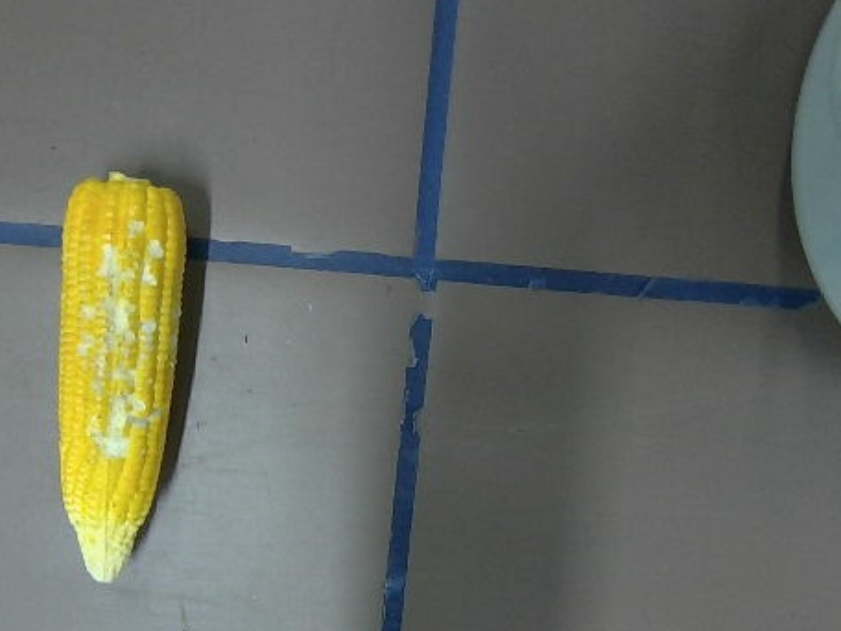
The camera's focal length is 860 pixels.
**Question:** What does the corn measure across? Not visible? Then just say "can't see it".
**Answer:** About 4.9 cm

